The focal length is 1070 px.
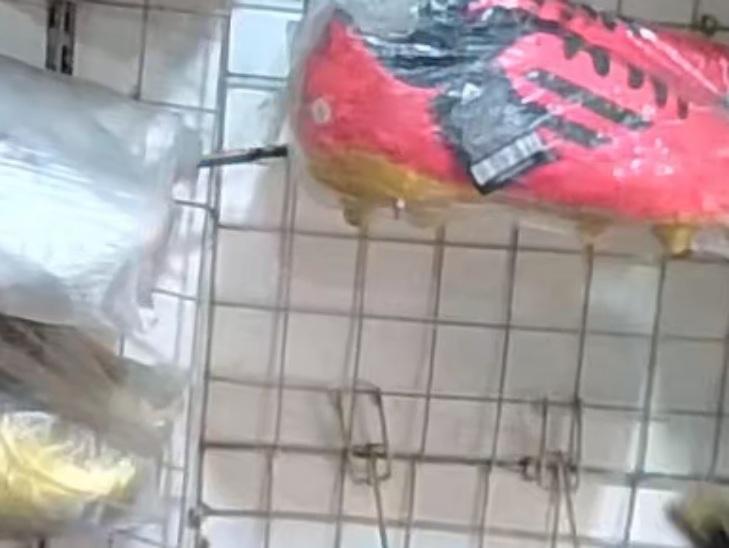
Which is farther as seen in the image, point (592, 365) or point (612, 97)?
point (592, 365)

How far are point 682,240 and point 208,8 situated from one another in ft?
1.049

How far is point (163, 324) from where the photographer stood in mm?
727

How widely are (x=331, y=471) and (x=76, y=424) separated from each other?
24.0 cm

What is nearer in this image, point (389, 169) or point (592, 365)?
point (389, 169)

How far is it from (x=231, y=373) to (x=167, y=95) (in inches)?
7.71

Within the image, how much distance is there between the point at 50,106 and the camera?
560mm

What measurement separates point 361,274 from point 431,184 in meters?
0.212

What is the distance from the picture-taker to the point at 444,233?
714mm

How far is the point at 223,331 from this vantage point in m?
0.732

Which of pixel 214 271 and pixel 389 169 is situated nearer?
pixel 389 169

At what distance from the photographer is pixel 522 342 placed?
739 mm

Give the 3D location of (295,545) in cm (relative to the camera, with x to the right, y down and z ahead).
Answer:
(-4.9, 18.5, 77.6)

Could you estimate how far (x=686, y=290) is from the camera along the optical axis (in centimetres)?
73.0

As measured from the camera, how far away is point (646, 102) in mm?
516

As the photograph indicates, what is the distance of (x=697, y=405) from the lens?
0.756 m

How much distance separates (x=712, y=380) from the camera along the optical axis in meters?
0.751

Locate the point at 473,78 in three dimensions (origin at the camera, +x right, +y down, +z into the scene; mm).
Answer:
(51, -92, 499)

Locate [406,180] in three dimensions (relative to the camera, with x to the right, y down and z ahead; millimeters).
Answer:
(20, -46, 515)

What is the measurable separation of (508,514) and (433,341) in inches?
5.37

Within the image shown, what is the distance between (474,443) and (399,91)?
0.333 m
